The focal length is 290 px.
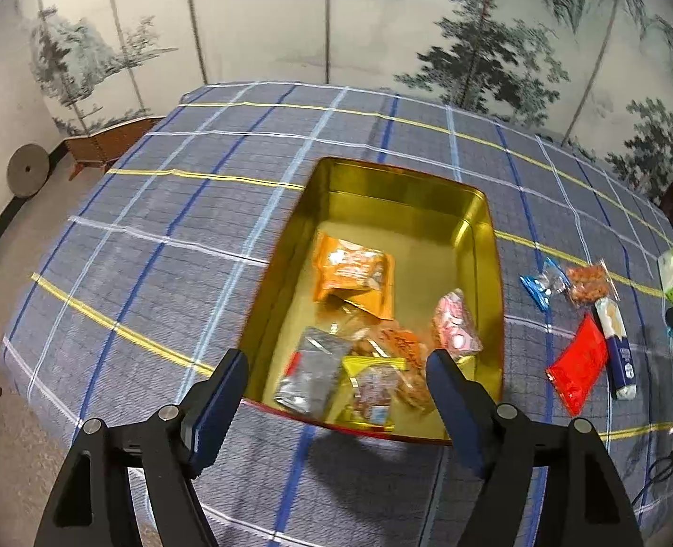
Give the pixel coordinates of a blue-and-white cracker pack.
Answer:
(617,348)

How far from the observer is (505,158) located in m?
0.388

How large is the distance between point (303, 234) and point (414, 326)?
13.3cm

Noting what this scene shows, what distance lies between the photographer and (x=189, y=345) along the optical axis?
219 millimetres

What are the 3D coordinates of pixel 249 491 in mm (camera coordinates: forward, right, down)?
(157, -62, 155)

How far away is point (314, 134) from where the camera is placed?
392mm

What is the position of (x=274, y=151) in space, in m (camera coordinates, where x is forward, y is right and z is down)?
(0.365, -0.084, -0.166)

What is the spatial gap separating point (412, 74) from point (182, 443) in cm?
107.6

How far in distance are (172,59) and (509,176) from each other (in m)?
1.284

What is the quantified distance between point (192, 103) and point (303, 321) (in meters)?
0.538

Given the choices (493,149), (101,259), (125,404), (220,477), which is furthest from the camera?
(493,149)

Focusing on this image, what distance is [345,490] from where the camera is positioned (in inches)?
6.43

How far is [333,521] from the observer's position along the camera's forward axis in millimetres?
149

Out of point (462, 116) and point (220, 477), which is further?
point (462, 116)

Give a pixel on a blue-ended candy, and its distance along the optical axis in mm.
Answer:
[544, 282], 241 mm

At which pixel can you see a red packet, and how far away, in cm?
(577,371), 19.2 cm

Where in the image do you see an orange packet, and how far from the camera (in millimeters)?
(355, 274), 225 millimeters

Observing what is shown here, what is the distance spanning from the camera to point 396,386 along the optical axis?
0.598 ft

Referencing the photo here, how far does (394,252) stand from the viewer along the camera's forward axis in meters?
0.276

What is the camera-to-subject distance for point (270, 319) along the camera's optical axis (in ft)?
0.747

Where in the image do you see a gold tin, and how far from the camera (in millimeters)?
(476, 220), 274 millimeters

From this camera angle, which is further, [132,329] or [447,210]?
[447,210]
